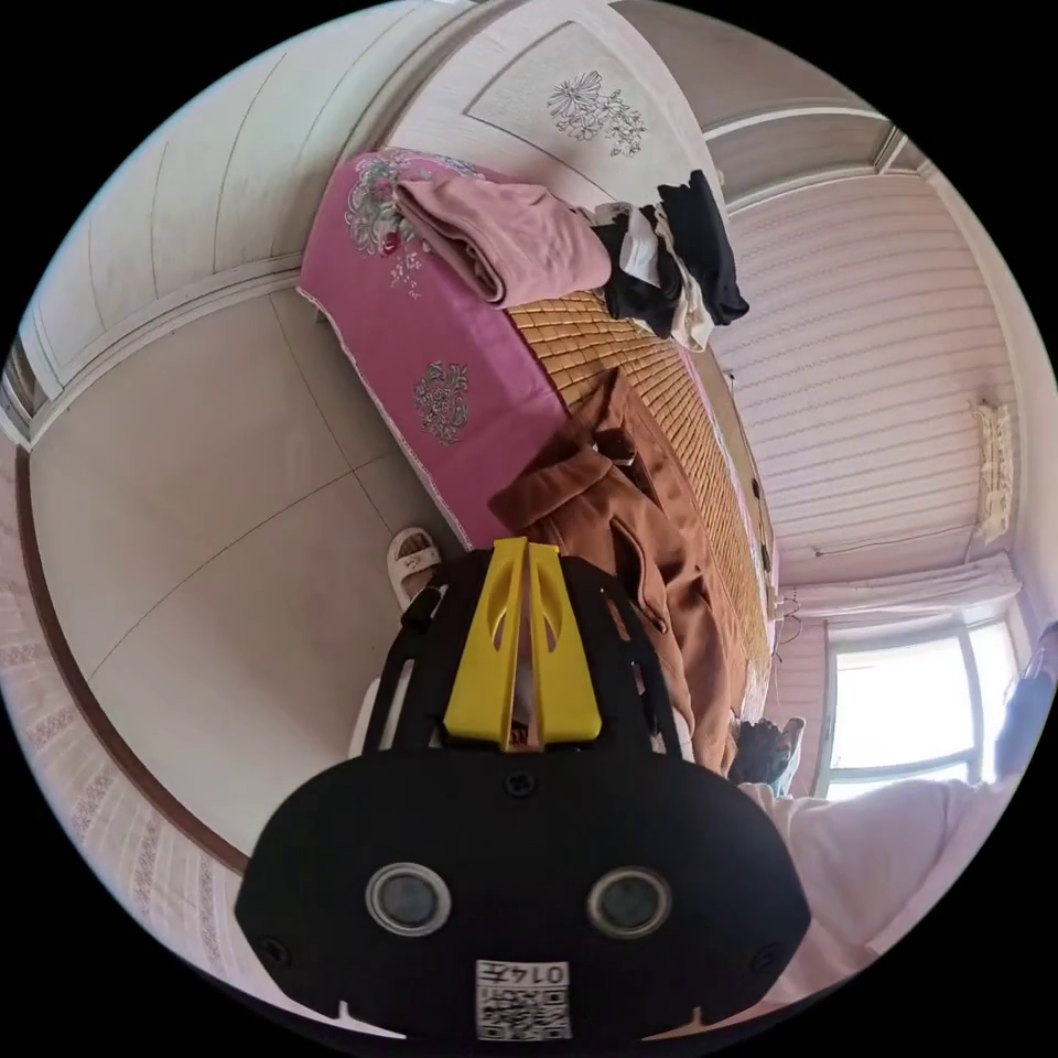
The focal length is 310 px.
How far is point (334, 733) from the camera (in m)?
0.533
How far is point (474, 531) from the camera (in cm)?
57.4
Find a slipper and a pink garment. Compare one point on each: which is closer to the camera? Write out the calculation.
Slipper: pixel (428, 556), depth ≈ 73.5 cm
Pink garment: pixel (453, 380), depth ≈ 39.9 cm
Compare the depths: 39.9 < 73.5
Answer: pink garment
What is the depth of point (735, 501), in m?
1.069
